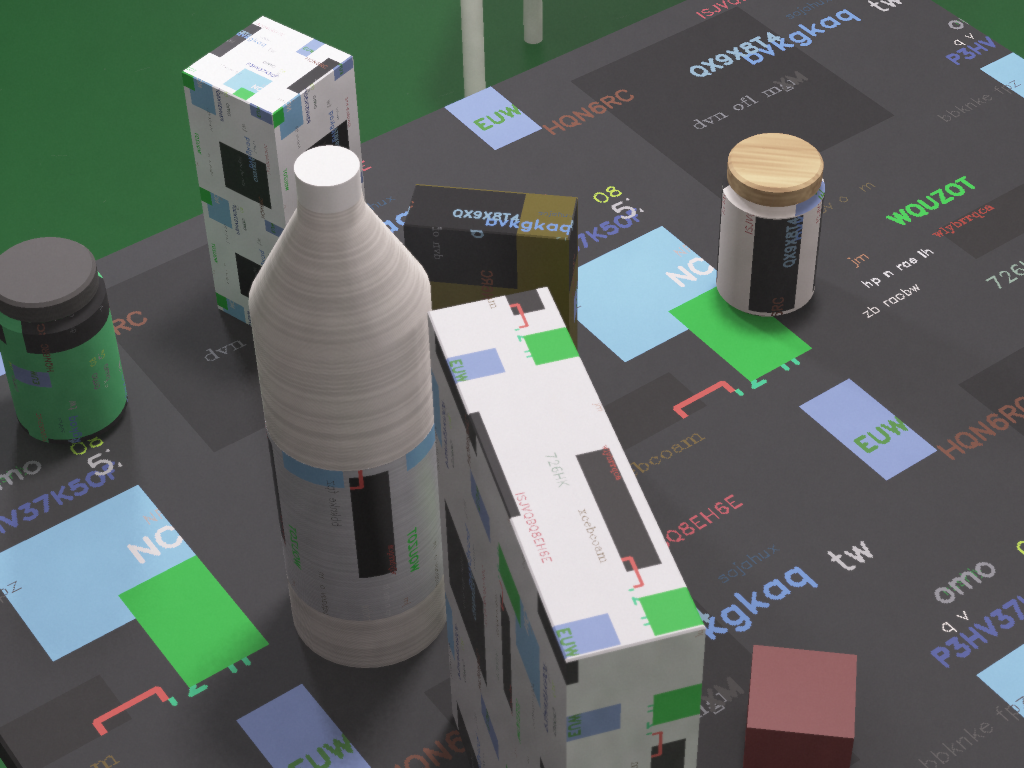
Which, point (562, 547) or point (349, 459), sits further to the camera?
point (349, 459)

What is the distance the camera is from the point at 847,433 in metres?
1.27

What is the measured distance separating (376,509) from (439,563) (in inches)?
3.19

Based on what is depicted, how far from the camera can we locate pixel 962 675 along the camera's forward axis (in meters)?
1.14

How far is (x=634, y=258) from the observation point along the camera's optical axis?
54.86 inches

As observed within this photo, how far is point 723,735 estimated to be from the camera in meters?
1.11

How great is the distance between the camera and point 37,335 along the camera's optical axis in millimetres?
1209

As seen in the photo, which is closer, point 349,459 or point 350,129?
point 349,459

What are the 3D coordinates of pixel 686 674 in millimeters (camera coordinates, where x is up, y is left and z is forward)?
(-112, -67, 813)

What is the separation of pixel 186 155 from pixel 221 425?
1.75 m

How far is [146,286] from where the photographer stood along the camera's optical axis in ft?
4.54

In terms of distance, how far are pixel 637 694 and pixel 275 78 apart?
0.54 metres

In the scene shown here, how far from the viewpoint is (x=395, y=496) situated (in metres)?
1.07

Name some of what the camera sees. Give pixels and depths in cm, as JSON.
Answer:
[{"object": "bottle", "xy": [350, 422], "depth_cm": 102.1}, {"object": "block", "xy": [800, 709], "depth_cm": 106.0}]

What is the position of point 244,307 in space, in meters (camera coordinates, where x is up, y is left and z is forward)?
(0.049, 0.170, 1.344)

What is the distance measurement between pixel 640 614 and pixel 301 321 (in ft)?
0.87

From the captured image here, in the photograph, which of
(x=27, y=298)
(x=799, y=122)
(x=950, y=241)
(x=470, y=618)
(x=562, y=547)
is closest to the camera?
(x=562, y=547)

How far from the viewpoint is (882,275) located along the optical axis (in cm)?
137.7
